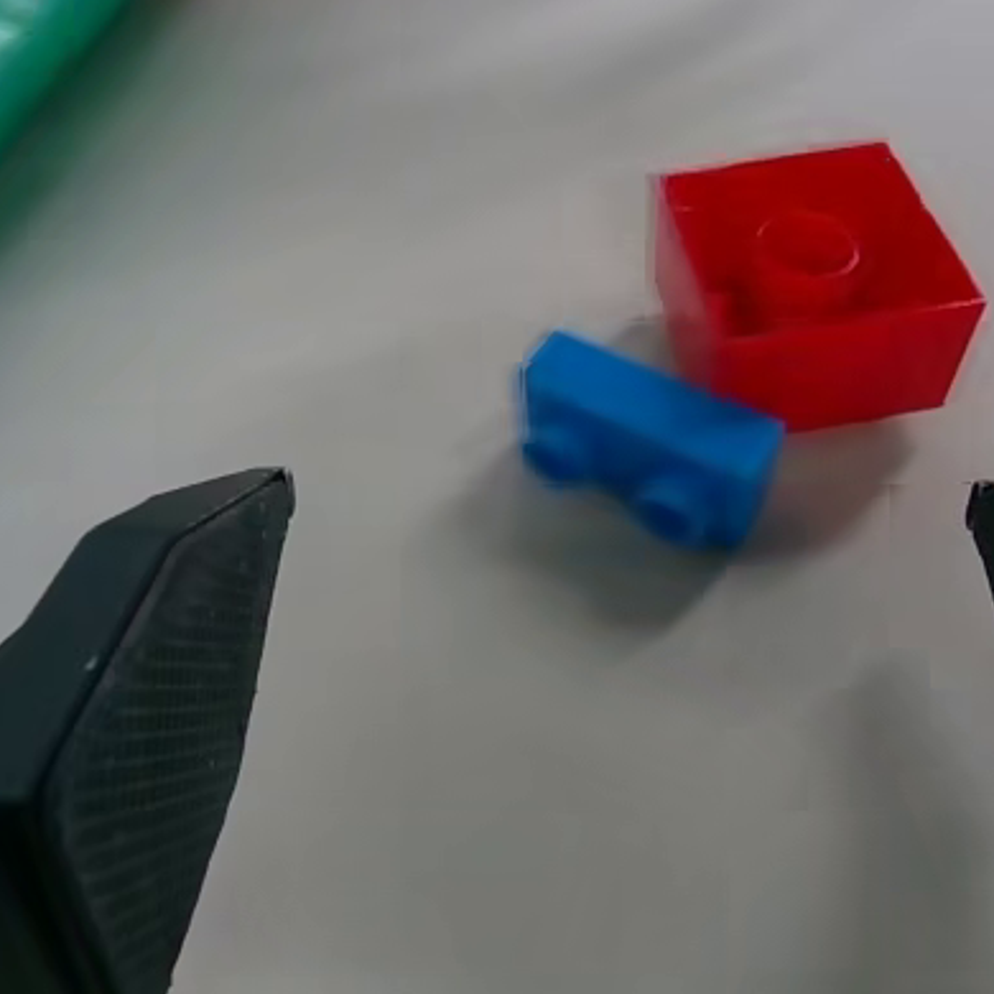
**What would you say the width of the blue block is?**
1.7 centimetres

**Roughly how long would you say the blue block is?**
3.2 centimetres

